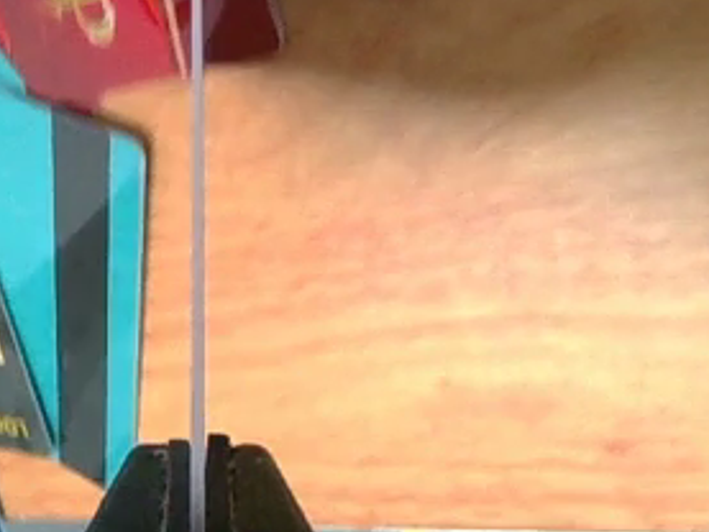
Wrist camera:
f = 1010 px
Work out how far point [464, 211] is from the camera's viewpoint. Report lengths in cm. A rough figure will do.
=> Somewhere near 14 centimetres.
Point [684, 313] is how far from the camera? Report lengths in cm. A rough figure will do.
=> About 14 centimetres.
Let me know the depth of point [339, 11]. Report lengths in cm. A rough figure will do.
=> Its depth is about 14 centimetres.
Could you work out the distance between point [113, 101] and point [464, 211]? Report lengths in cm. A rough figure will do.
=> roughly 6 centimetres
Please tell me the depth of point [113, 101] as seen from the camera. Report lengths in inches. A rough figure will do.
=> The depth is 6 inches.
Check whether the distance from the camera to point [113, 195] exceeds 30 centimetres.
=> no
